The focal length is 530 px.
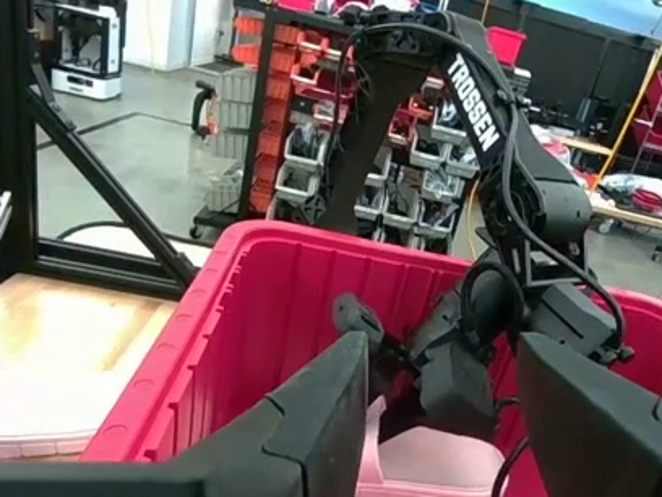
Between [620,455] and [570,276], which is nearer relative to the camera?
[620,455]

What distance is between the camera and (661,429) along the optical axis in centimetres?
6.0

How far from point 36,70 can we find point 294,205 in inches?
65.42

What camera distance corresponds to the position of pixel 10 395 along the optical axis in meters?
0.509

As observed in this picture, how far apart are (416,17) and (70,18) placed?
5.308m

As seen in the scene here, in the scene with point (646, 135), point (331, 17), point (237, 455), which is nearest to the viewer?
point (237, 455)

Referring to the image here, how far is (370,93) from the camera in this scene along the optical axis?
1.811 feet

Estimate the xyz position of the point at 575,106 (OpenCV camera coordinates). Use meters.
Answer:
(2.138, -1.246, 4.427)

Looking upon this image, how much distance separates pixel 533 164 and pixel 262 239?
229mm

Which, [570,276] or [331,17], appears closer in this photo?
[570,276]

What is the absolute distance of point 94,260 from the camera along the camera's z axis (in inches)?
29.08

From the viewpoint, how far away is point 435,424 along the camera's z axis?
38.6 cm

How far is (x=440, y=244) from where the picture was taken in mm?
2390

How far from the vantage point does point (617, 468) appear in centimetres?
6.3

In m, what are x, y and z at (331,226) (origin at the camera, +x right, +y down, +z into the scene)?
(0.003, -0.027, 0.658)

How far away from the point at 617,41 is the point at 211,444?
5.228m

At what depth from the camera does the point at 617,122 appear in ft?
14.082

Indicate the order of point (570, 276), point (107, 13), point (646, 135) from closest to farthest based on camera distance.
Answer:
point (570, 276), point (646, 135), point (107, 13)

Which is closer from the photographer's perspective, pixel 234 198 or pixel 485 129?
pixel 485 129

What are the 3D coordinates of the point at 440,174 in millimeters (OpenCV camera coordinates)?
(475, -317, 2243)

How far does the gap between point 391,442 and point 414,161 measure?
1.851 meters

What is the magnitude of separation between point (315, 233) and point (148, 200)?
9.533 ft

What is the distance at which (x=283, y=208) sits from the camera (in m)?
2.321
